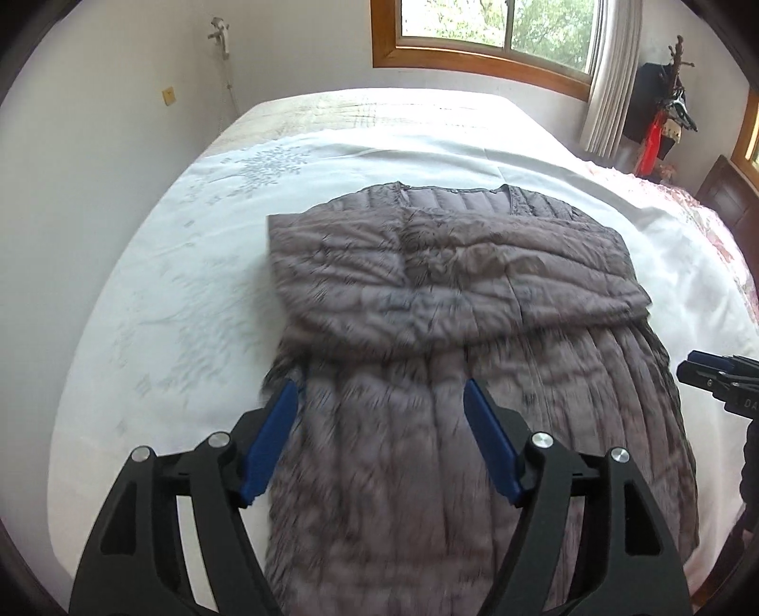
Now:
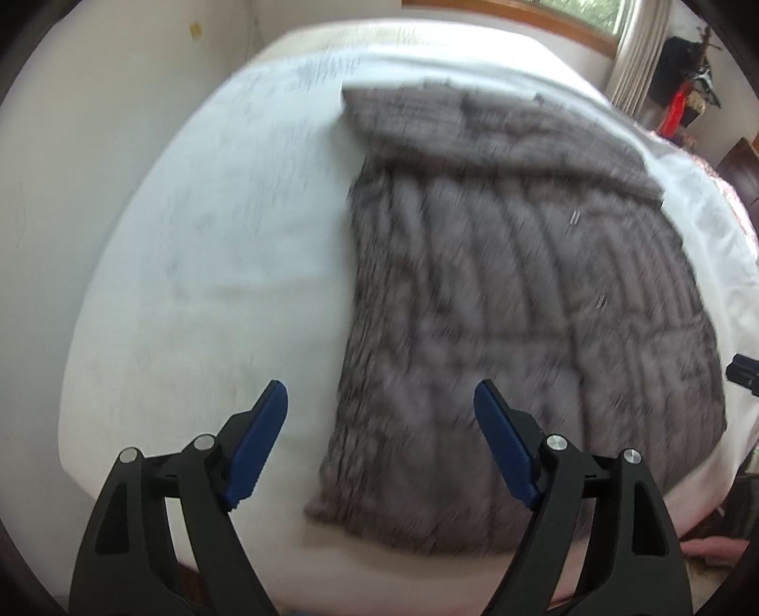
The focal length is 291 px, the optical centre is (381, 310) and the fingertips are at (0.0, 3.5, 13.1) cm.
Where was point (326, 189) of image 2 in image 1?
[245, 370]
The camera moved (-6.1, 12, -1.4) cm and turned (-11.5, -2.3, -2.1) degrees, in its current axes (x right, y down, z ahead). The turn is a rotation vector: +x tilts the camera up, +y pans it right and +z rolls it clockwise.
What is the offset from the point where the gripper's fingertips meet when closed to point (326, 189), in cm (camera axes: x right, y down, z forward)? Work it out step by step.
In image 1: (245, 370)
Lens distortion: too large to triangulate
Estimated depth ≈ 27.0 cm
Right of the camera ≈ -5.5 cm
Down from the camera ≈ -12.2 cm
Offset = (right, down, depth) - fingertips = (-5.5, -12.2, 27.0) - (0.0, 3.5, 13.1) = (-5.5, -15.7, 13.9) cm
Between the fingers? no
